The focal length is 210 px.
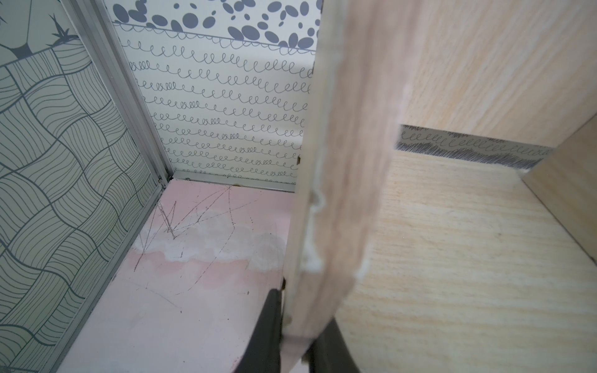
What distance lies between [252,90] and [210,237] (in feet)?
0.840

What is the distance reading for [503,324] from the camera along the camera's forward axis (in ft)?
0.358

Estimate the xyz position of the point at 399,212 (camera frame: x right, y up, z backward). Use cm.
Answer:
(7.2, -1.9, -14.5)

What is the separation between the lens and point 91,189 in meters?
0.334

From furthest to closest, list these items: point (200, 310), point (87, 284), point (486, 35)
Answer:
point (87, 284), point (200, 310), point (486, 35)

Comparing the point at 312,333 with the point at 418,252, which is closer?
the point at 312,333

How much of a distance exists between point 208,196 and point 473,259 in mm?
429

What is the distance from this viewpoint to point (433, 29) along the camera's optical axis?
108 mm

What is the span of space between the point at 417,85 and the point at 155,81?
40.5cm

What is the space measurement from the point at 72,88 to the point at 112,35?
91 mm

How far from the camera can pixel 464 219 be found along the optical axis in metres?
0.151

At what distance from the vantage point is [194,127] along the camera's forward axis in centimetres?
41.9

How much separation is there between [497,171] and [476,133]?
62 mm

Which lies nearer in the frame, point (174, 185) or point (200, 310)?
point (200, 310)

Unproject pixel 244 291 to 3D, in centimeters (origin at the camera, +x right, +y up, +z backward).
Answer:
(-8.1, -16.0, -32.9)

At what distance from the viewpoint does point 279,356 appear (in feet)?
0.213

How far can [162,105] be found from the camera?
1.281 ft

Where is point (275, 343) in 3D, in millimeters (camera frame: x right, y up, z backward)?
(-7, -47, -65)

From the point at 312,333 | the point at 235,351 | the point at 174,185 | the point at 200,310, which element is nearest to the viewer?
the point at 312,333

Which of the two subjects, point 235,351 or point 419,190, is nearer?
point 419,190

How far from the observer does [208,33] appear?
307 mm

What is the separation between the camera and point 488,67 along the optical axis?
12.4cm

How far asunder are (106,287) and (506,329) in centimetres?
45.8
